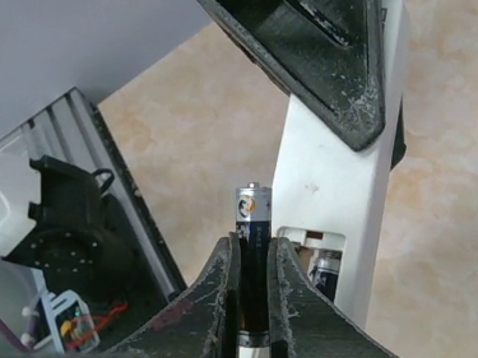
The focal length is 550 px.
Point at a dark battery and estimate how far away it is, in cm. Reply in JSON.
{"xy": [255, 195], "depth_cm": 15.0}
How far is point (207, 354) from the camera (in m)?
0.075
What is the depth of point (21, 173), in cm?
41.9
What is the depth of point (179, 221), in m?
0.561
